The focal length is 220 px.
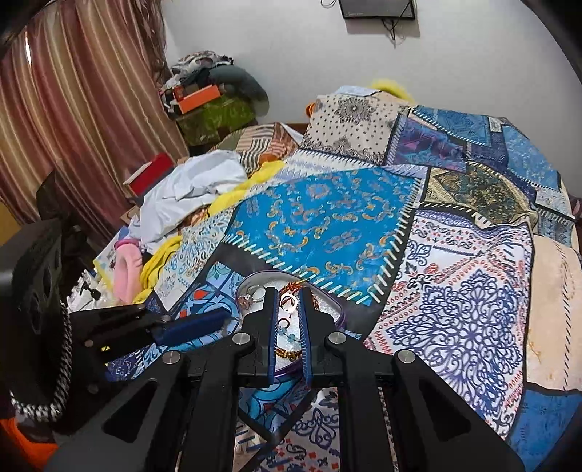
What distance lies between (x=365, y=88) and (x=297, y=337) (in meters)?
0.738

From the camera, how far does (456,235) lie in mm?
197

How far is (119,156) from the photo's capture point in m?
1.276

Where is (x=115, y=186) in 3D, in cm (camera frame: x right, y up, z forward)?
(-124.9, 39.9, 129.5)

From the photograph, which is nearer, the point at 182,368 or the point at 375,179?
the point at 182,368

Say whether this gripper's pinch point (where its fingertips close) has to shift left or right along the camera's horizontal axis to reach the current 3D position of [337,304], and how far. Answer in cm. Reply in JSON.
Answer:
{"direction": "right", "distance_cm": 4.3}

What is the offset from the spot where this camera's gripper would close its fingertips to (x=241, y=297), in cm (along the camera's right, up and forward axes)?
(-4.1, -1.7, 7.5)

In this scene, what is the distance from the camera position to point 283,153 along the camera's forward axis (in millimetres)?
902

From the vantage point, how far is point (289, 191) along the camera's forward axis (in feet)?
1.020

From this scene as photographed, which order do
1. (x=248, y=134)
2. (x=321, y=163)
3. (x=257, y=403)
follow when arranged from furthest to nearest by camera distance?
(x=248, y=134) → (x=321, y=163) → (x=257, y=403)

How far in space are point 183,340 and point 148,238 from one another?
0.626 metres

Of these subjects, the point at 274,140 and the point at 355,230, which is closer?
the point at 355,230

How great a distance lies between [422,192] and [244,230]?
10.73 inches

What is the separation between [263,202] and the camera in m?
0.305

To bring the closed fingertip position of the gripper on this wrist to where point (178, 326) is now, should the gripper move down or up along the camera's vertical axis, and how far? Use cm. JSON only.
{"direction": "down", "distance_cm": 2.2}

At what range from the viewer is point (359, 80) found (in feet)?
3.432

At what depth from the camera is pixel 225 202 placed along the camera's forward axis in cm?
45.5

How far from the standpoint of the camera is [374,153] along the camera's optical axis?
17.44 inches

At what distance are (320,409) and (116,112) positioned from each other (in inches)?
76.82

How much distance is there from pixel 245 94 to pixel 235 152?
2.661ft

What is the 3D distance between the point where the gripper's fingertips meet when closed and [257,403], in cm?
10.5

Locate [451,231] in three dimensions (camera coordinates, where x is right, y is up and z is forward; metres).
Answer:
(0.192, 0.010, 0.203)

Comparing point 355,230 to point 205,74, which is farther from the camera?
point 205,74

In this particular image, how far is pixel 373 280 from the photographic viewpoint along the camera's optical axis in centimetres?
21.3

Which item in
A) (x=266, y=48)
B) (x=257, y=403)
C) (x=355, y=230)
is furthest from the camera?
(x=266, y=48)

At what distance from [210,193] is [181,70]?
1.312 metres

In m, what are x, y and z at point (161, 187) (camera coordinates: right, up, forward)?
(-0.469, 0.202, 0.760)
